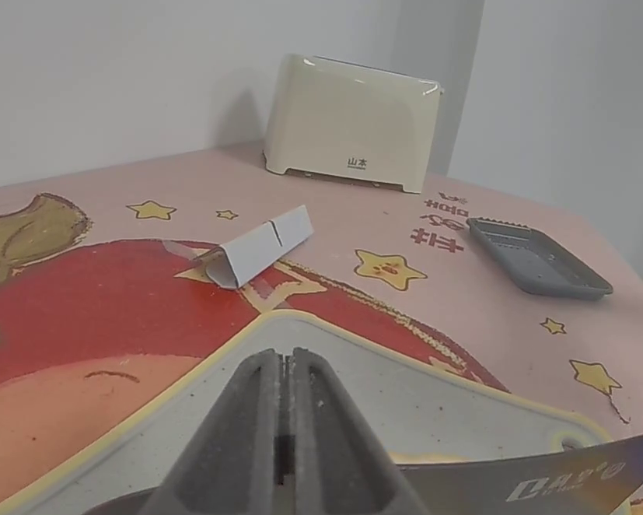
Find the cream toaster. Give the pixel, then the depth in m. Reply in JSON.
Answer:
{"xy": [353, 141], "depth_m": 0.530}

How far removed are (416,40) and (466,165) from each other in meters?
0.446

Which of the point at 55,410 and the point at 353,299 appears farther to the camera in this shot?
the point at 353,299

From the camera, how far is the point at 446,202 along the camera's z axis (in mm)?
582

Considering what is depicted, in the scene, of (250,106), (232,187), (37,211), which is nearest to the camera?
(37,211)

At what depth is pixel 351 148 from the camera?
53.3cm

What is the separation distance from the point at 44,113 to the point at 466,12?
49.31 inches

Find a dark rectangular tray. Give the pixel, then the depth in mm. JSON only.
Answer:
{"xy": [539, 257], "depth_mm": 437}

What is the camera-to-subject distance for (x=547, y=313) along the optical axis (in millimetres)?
330

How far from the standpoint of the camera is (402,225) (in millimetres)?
455

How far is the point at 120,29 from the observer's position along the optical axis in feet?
1.101

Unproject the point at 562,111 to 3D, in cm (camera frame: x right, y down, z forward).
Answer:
(78.7, -42.7, 115.7)

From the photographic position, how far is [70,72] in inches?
12.09

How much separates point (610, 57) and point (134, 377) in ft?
4.879

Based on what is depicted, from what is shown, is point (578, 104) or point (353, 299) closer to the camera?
point (353, 299)

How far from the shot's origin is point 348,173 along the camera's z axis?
21.59 inches

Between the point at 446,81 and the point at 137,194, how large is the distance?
1.142 m

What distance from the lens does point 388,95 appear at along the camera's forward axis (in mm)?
512

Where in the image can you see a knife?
[522, 497]

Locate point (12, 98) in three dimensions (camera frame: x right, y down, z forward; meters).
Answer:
(-0.260, -0.121, 0.265)
